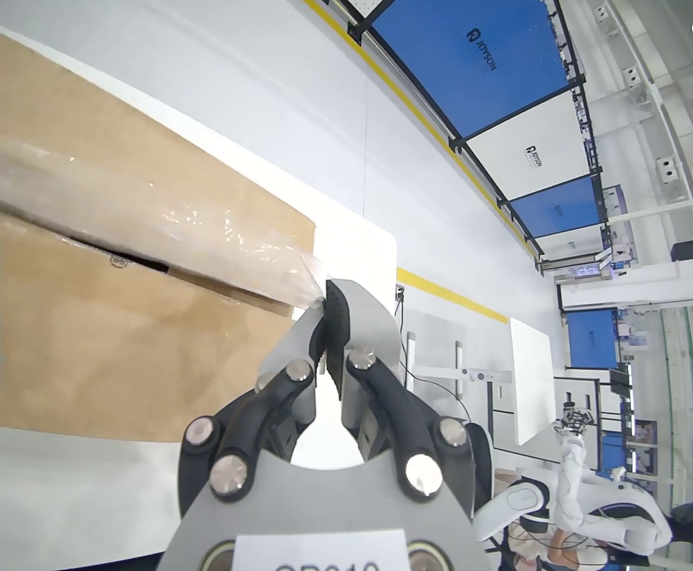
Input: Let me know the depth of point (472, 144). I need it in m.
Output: Approx. 2.65 m
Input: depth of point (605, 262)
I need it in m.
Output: Approx. 4.18 m
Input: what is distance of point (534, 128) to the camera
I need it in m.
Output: Approx. 2.33 m
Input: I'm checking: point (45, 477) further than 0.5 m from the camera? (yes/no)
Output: No
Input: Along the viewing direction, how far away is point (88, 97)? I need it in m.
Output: Approx. 0.17 m
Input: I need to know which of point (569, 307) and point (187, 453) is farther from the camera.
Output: Point (569, 307)
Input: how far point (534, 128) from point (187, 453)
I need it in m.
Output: Approx. 3.47 m
